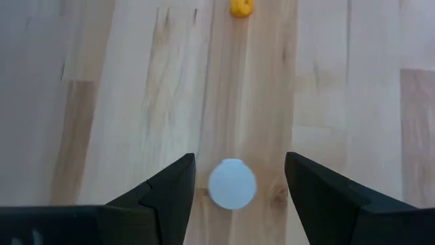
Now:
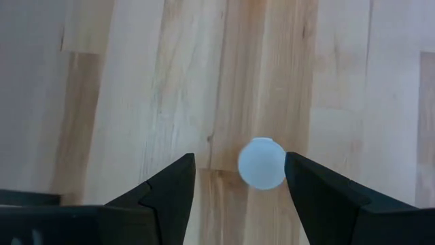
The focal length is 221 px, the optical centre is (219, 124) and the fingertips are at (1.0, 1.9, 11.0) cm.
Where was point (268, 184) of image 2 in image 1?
[238, 204]
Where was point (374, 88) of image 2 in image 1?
[354, 104]
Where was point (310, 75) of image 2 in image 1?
[291, 96]
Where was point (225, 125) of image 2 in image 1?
[210, 145]
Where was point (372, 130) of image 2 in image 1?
[355, 145]
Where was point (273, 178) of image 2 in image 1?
[242, 198]
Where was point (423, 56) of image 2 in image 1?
[403, 73]
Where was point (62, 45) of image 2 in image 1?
[62, 74]
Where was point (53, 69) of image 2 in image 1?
[53, 95]
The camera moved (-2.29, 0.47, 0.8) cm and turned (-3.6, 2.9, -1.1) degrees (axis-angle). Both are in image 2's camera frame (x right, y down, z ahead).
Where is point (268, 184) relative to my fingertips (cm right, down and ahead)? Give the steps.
Same point in image 1: (238, 204)
Lens distortion: small
Corrected for the turn = (238, 204) rotated by (3.6, -2.9, 1.1) degrees = (225, 189)
Shift in x = 225 - 268 = -43 px
Pixels from centre = 225 - 219 = 6 px
Depth = (focal length * move right - pixels from centre * move ahead) / shift = (221 * (-2.29) - 6 * 0.8) / (-43) = (-506.09 - 4.8) / (-43) = -510.89 / (-43) = 11.9 cm
Right of the camera = (x - centre x) * depth / focal length = (268 - 219) * 11.9 / 221 = 2.6 cm
Down from the camera = (y - centre y) * depth / focal length = (184 - 124) * 11.9 / 221 = 3.2 cm
Offset = (right, down, depth) - fingertips = (2.6, 3.2, 11.9) - (1.0, 1.9, 11.0) = (1.6, 1.3, 0.9) cm
Between the fingers? maybe
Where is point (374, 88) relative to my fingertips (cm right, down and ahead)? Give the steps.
Same point in image 1: (354, 104)
Lens distortion: small
Corrected for the turn = (354, 104) rotated by (3.6, -2.9, 1.1) degrees = (340, 93)
Shift in x = 340 - 374 = -34 px
Pixels from centre = 340 - 219 = 121 px
Depth = (focal length * move right - pixels from centre * move ahead) / shift = (221 * (-2.29) - 121 * 0.8) / (-34) = (-506.09 - 96.8) / (-34) = -602.89 / (-34) = 17.7 cm
Right of the camera = (x - centre x) * depth / focal length = (374 - 219) * 17.7 / 221 = 12.4 cm
Down from the camera = (y - centre y) * depth / focal length = (88 - 124) * 17.7 / 221 = -2.9 cm
Offset = (right, down, depth) - fingertips = (12.4, -2.9, 17.7) - (1.0, 1.9, 11.0) = (11.4, -4.8, 6.7) cm
Between the fingers? no
